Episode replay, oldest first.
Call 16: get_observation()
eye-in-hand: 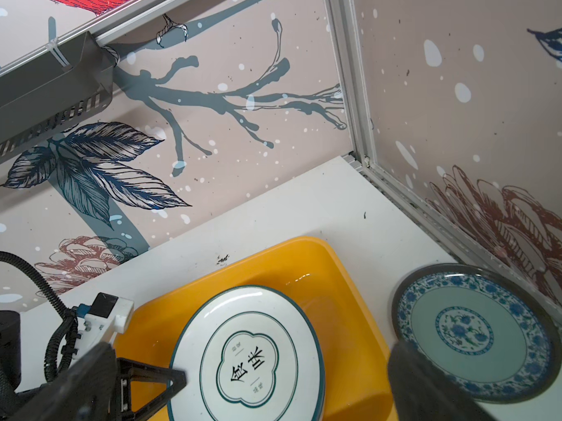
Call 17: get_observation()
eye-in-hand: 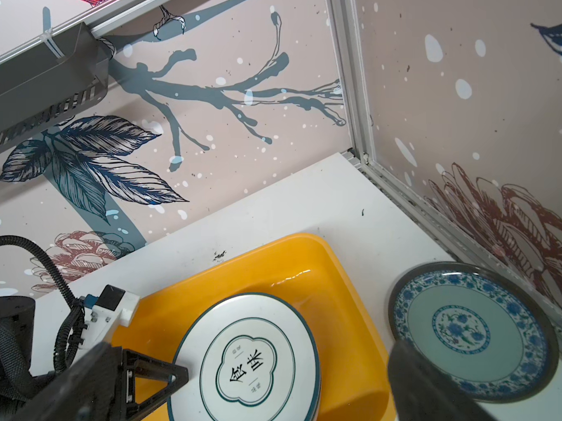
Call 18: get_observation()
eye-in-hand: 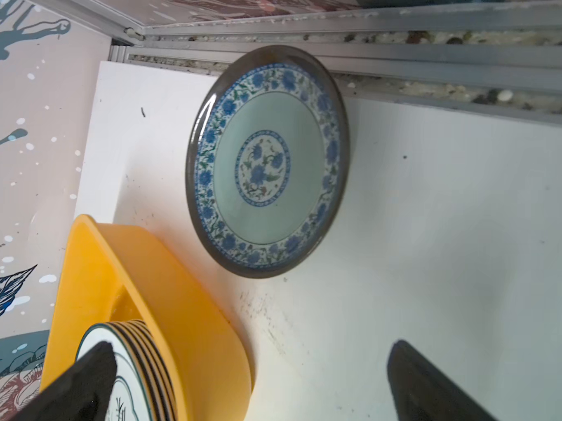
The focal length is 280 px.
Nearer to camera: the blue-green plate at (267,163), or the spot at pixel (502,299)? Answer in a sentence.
The closer one is the spot at pixel (502,299).
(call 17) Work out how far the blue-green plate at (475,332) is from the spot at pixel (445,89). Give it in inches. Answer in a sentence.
They're about 10.8 inches apart.
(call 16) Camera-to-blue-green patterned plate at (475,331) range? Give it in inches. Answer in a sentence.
It's 13.9 inches away.
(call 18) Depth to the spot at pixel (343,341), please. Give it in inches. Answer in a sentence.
The depth is 6.7 inches.
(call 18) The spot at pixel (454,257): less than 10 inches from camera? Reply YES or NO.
YES
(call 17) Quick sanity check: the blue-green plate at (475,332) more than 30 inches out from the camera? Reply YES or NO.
NO
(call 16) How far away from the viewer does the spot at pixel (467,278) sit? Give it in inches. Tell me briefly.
Looks like 15.4 inches.
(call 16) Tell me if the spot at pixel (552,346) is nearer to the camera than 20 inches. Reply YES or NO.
YES
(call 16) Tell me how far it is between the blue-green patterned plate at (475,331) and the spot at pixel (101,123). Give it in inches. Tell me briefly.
26.1 inches
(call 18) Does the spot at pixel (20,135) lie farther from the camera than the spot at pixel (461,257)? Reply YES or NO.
YES
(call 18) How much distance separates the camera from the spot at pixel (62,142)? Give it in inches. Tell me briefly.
17.5 inches.
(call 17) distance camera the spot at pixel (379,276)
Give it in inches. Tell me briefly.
Maybe 16.9 inches.
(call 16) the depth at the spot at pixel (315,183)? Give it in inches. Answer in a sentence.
It's about 25.0 inches away.
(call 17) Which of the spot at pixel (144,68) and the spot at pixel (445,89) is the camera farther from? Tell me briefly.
The spot at pixel (144,68), I'd say.
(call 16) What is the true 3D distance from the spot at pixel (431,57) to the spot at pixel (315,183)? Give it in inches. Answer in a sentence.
They're about 12.4 inches apart.
